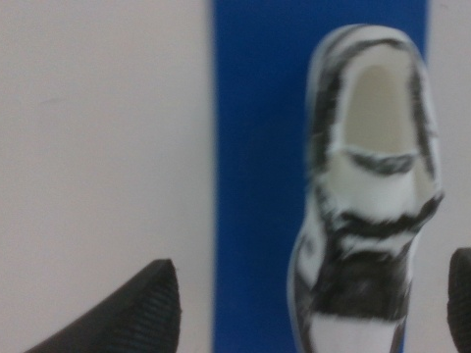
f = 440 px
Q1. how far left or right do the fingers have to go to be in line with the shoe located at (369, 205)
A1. The arm's lateral step to align the jaws with the shoe located at (369, 205) is 0.02 meters to the right.

